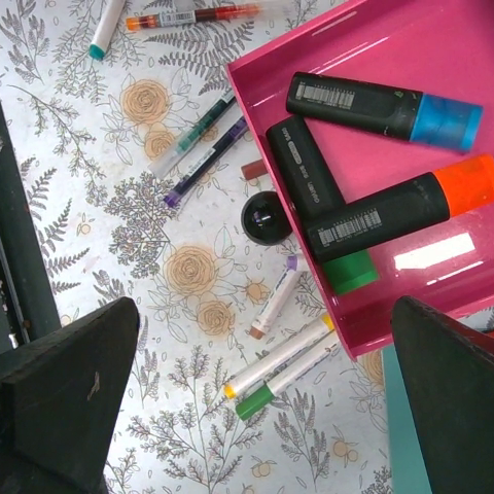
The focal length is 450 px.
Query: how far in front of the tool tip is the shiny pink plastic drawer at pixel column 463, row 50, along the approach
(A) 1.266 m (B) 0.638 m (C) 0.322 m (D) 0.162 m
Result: (D) 0.162 m
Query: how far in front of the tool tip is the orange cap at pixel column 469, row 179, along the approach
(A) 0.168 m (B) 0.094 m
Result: (B) 0.094 m
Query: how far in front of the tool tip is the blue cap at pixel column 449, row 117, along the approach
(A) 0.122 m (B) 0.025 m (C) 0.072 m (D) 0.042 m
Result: (A) 0.122 m
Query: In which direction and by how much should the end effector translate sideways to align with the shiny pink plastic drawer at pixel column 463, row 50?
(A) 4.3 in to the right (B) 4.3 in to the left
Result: (A) 4.3 in to the right
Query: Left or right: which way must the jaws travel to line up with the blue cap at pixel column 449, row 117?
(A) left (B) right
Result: (B) right
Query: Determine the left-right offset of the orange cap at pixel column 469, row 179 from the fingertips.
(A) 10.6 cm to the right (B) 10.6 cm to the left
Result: (A) 10.6 cm to the right
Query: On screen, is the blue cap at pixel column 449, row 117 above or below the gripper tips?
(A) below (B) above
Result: (B) above
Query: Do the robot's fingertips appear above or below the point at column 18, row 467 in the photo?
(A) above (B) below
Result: (A) above
